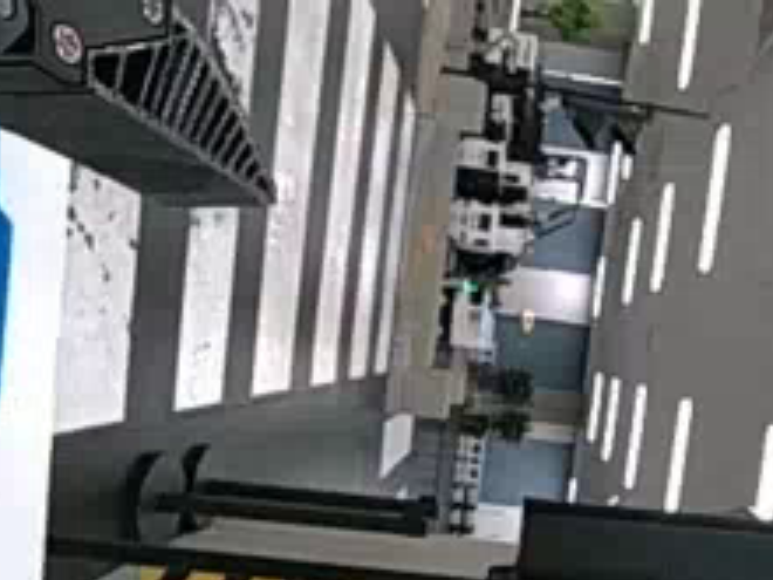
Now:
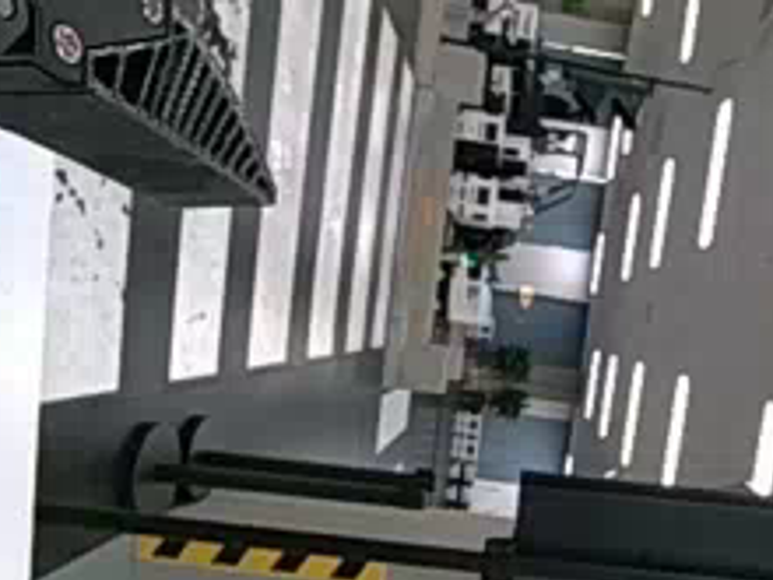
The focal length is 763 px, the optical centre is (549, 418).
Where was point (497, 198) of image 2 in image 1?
[498, 224]
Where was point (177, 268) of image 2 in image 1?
[183, 300]
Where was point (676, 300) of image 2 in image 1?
[677, 323]
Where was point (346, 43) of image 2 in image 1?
[348, 76]
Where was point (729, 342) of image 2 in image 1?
[730, 365]
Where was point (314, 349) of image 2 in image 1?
[317, 377]
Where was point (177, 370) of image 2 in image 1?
[182, 400]
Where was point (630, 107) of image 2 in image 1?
[629, 133]
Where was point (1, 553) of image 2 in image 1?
out of view
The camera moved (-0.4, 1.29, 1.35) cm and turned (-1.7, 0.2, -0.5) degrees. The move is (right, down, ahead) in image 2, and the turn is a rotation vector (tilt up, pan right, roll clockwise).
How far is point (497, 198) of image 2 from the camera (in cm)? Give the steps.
Match in image 1: (498, 224)
Lens distortion: small
With the camera's turn undone = (498, 224) rotated by (1.7, -0.2, 0.5) degrees = (497, 199)
Parallax in y = 199 - 198 = 1 px, too small to triangulate
Estimated depth ≈ 982.0 cm
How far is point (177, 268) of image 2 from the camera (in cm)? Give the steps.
Match in image 1: (183, 300)
Lens distortion: small
With the camera's turn undone = (183, 300) rotated by (1.7, -0.2, 0.5) degrees = (179, 273)
Parallax in y = 273 - 268 = 5 px, too small to triangulate
Estimated depth ≈ 246.9 cm
